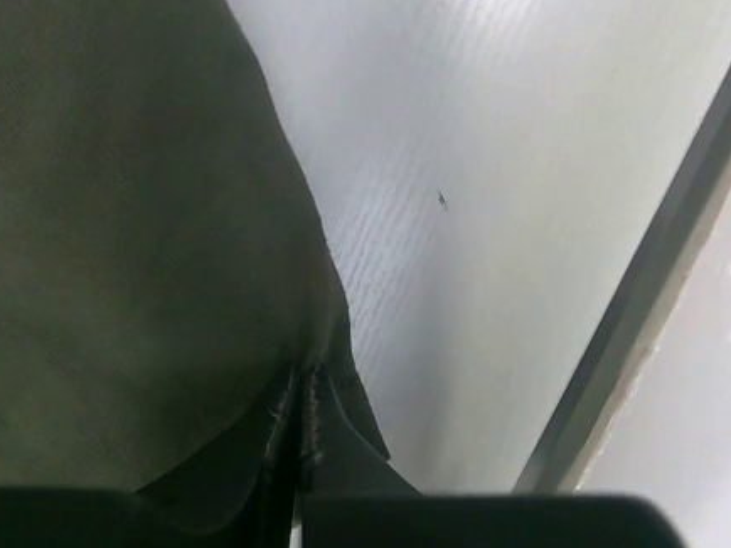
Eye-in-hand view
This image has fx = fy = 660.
**Compute the depth of pixel <184, 260> in camera coordinates. Use centimeters.**
Seen from the camera, pixel <184, 260> lies at a depth of 13.5 cm.

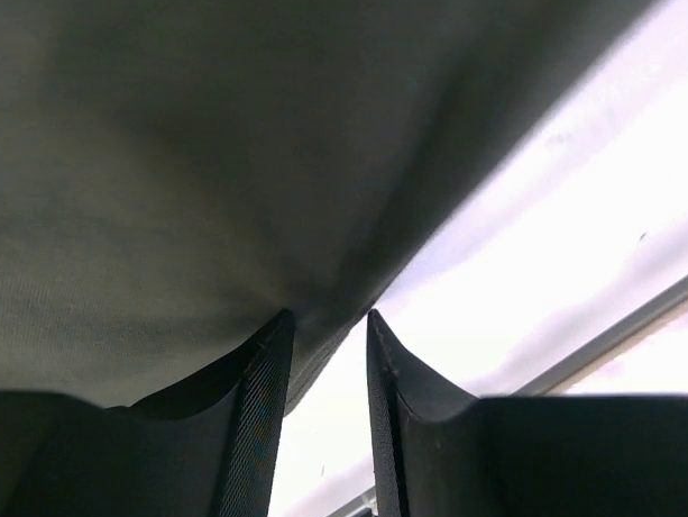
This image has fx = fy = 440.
**Compute the depth of pixel <18, 350> in camera coordinates. Use centimeters.**
Seen from the camera, pixel <18, 350> lies at a depth of 13.3 cm.

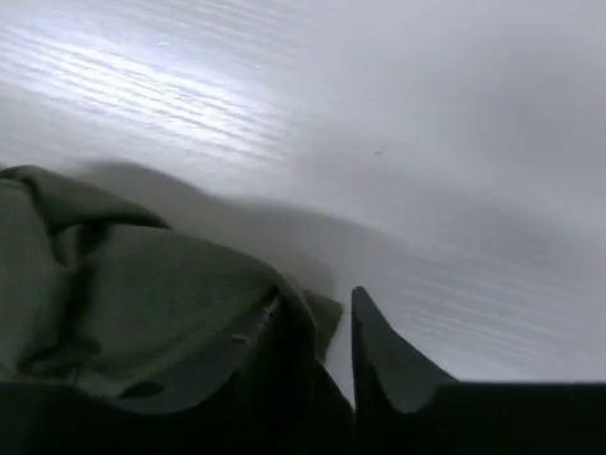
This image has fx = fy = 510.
**Compute the depth of pixel <276, 129> in camera coordinates. Use centimeters.**
Seen from the camera, pixel <276, 129> lies at a depth of 19.2 cm.

